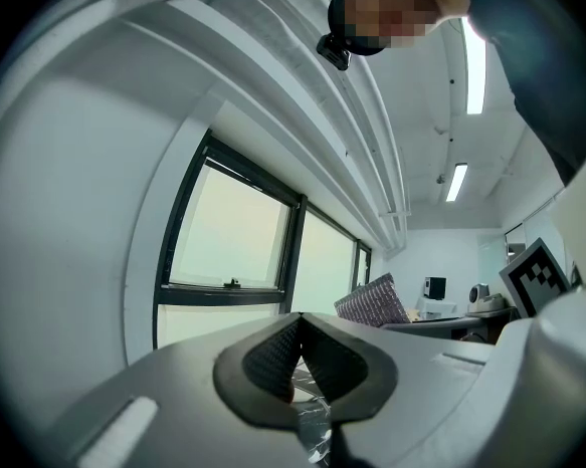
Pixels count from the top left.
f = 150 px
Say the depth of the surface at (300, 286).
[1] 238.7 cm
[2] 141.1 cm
2
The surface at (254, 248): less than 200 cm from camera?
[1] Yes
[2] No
1
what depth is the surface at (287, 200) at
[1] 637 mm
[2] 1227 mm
2
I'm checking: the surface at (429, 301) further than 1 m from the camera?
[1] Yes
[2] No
1
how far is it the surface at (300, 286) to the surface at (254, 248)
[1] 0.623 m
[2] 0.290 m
1
